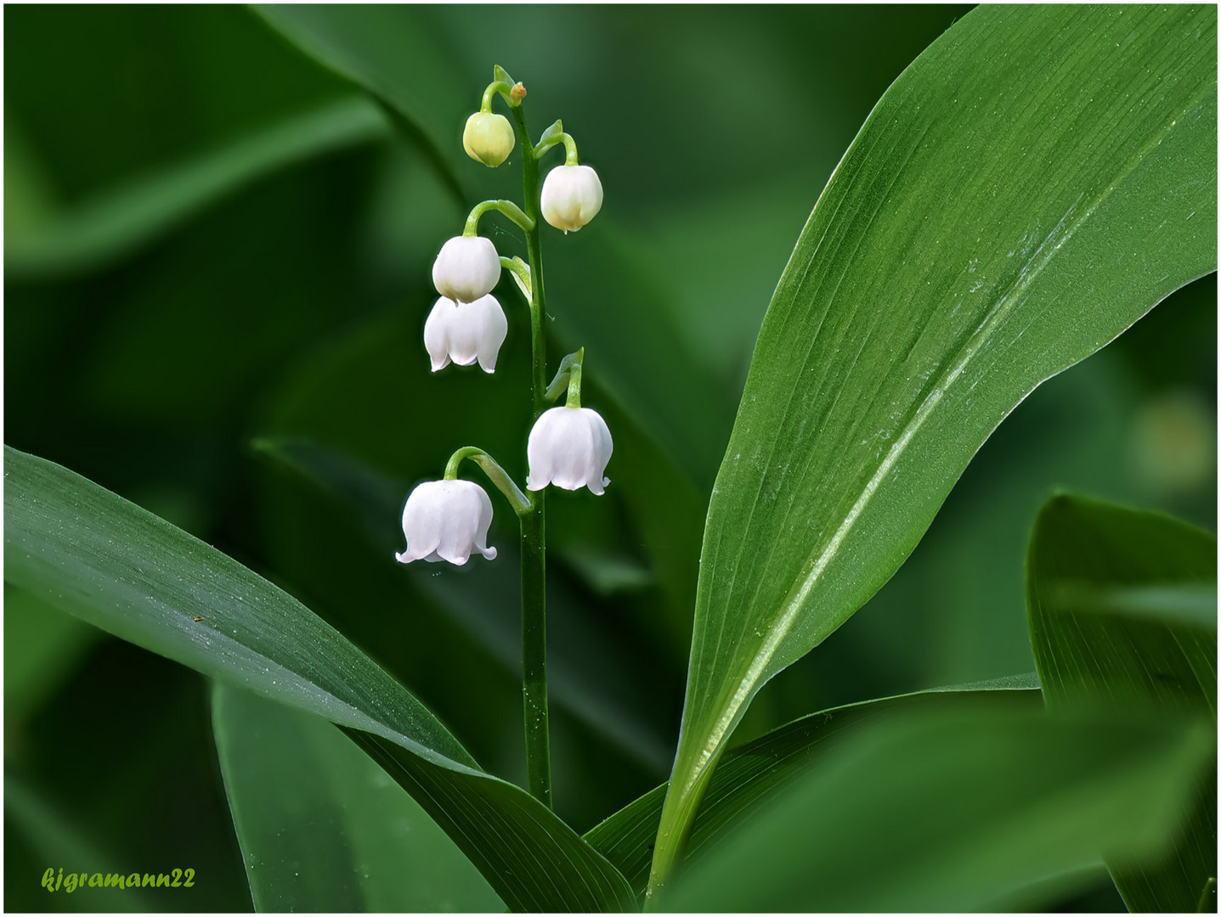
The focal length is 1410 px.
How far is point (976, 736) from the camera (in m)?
0.08
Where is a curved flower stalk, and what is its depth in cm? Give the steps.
Position in the image: (481, 341)
Opposite edges: (505, 73), (530, 787)
Span in pixels = sqrt((530 - 505)**2 + (787 - 73)**2) = 714 px
Physical span ~ 5.9 cm
Distance = focal length * physical span / span in pixels = 1410 * 5.9 / 714 = 11.7 cm
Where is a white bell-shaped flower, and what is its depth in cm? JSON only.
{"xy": [446, 522], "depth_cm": 12.0}
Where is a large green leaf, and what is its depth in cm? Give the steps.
Position in the image: (768, 772)
Opposite edges: (600, 849), (1031, 673)
Span in pixels = sqrt((1031 - 600)**2 + (849 - 673)**2) = 466 px
Physical span ~ 3.8 cm
Distance = focal length * physical span / span in pixels = 1410 * 3.8 / 466 = 11.5 cm
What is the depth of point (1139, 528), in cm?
9.3
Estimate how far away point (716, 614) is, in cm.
11.1
